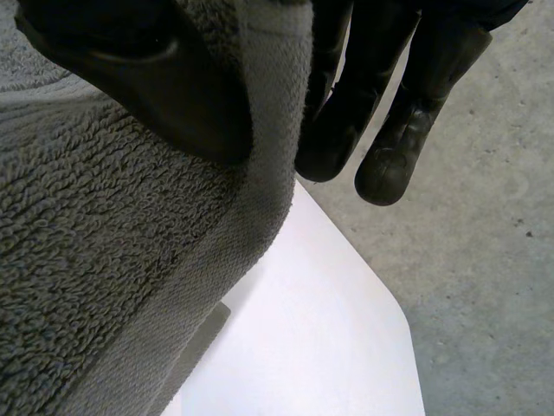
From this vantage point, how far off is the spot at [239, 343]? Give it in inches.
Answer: Around 8 inches.
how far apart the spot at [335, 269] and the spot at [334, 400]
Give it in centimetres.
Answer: Around 18 centimetres.
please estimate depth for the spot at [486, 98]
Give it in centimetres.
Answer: Around 45 centimetres.
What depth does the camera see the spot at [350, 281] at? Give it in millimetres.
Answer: Around 430 millimetres.
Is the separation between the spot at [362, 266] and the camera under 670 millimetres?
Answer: Yep.
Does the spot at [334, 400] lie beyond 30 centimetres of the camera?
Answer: Nope.
